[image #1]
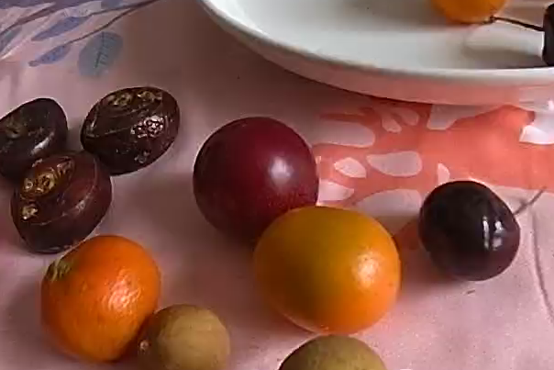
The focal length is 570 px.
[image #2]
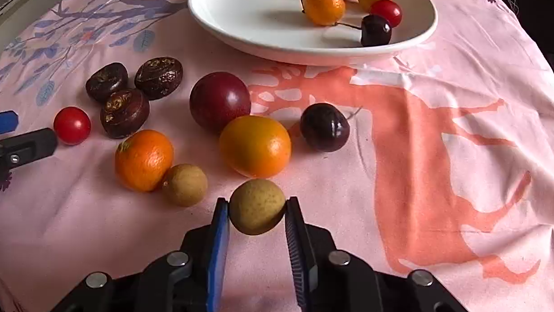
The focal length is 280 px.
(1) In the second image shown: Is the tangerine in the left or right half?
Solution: left
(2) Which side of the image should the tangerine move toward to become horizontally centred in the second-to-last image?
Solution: right
